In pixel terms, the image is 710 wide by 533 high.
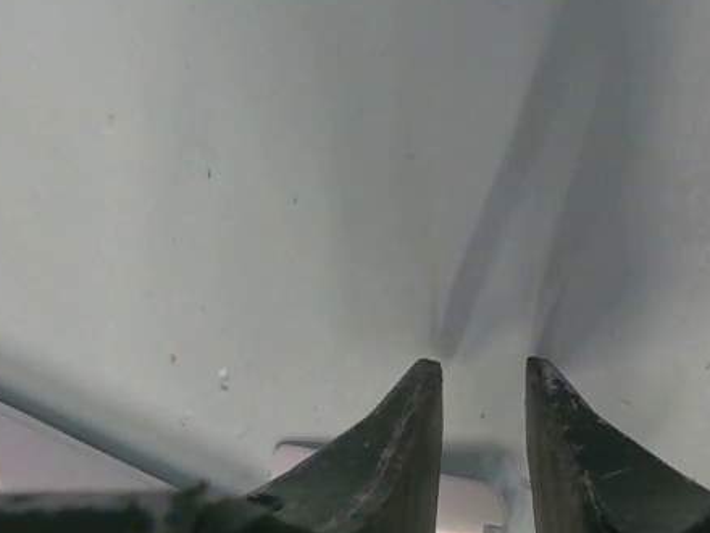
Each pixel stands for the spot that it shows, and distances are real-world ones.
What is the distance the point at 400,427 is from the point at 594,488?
0.110 ft

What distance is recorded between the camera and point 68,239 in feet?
0.570

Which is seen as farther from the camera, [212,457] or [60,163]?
[212,457]

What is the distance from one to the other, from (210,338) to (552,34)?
103mm

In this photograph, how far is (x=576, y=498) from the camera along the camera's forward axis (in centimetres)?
7.3

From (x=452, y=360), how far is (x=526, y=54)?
6.7cm

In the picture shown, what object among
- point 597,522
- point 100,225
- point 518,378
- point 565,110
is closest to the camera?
point 597,522

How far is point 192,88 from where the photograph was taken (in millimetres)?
148

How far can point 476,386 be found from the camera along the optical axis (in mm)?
153

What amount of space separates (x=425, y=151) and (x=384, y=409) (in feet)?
0.174

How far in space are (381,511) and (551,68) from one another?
86 mm

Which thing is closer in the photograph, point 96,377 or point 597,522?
point 597,522

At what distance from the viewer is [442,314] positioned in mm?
148

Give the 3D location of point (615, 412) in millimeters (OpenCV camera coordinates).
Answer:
(57, 32, 143)

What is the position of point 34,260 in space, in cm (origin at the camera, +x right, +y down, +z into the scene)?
(-7.4, -0.1, 18.0)

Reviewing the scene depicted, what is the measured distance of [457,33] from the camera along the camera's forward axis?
12.6 cm

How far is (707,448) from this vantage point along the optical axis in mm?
139

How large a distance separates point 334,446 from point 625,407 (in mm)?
77

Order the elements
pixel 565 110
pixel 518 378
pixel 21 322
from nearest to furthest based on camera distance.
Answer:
pixel 565 110, pixel 518 378, pixel 21 322

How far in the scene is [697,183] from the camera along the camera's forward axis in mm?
120

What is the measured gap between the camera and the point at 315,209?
14.9 cm

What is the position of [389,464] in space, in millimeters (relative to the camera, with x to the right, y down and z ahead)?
(5, 25, 87)
